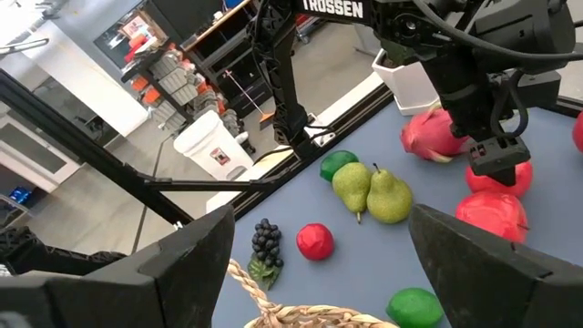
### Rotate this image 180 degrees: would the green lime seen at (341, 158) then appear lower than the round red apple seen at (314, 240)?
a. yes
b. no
a.

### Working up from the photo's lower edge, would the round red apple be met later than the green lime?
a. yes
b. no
b.

